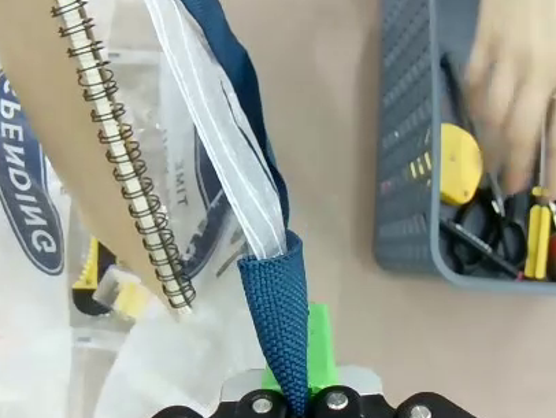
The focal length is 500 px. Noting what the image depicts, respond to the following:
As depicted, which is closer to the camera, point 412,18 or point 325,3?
point 412,18

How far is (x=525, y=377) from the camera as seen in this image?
380 millimetres

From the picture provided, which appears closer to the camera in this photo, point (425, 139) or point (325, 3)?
point (425, 139)

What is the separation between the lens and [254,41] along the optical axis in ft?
1.25

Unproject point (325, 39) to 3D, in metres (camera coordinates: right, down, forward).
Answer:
(0.040, -0.141, 0.396)

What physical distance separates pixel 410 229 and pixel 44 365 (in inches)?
10.43

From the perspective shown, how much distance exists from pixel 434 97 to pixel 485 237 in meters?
0.15

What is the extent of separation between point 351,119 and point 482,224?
13.1 centimetres

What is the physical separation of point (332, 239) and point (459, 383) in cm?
16.0

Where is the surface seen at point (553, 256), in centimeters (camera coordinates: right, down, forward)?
(21.9, 3.6, 35.2)

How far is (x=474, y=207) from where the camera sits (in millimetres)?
359

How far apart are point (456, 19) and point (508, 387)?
0.32 meters

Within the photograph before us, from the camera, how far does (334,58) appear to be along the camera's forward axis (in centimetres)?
39.5

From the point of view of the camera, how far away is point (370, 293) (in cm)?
37.0

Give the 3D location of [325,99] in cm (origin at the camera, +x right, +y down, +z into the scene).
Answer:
(3.8, -8.7, 38.7)

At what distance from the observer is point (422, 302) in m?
0.38

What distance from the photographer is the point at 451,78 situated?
0.38 meters

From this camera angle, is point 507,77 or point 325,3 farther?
point 325,3

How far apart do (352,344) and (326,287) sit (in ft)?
0.16

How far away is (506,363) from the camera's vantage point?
0.38 m

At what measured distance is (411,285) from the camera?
37.9cm
